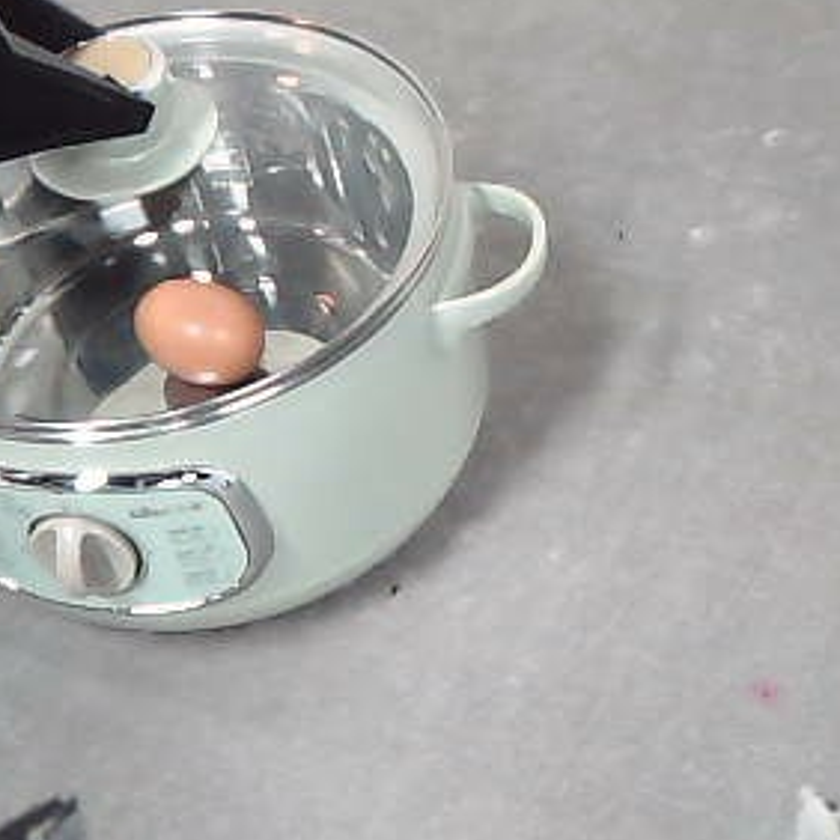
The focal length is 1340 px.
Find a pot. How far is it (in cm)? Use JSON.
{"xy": [123, 495], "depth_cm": 45.8}
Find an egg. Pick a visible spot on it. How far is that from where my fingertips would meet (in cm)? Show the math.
Where the fingertips would meet: at (466, 832), depth ≈ 13.4 cm
Egg: at (201, 332), depth ≈ 51.9 cm
Forward = object depth - fingertip depth = 51.9 - 13.4 = 38.5 cm
Right of the fingertips ≈ -10.3 cm
Down from the fingertips ≈ -11.9 cm
Distance = √(forward² + right² + down²) = √(38.5² + (-10.3)² + (-11.9)²) = 41.6 cm
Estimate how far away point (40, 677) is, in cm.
55.0
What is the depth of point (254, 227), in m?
0.589
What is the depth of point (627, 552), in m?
0.559
